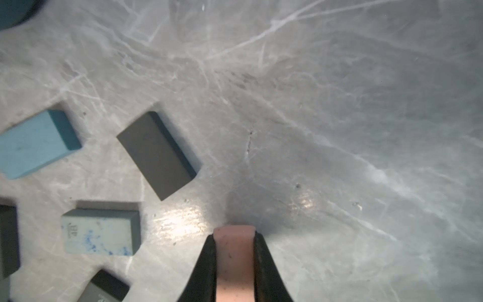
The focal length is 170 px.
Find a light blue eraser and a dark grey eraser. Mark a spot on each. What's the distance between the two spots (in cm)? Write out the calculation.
Light blue eraser: at (101, 232), depth: about 10.6 cm
Dark grey eraser: at (146, 140), depth: about 9.8 cm
Gap in the image plane: about 6.3 cm
Depth gap = 10.6 - 9.8 = 0.8 cm
Straight-line distance = sqrt(gap in the image plane^2 + depth gap^2) = sqrt(6.3^2 + 0.8^2) = 6.4 cm
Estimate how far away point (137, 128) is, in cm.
9.7
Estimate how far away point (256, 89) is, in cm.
10.2
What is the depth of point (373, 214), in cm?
11.0
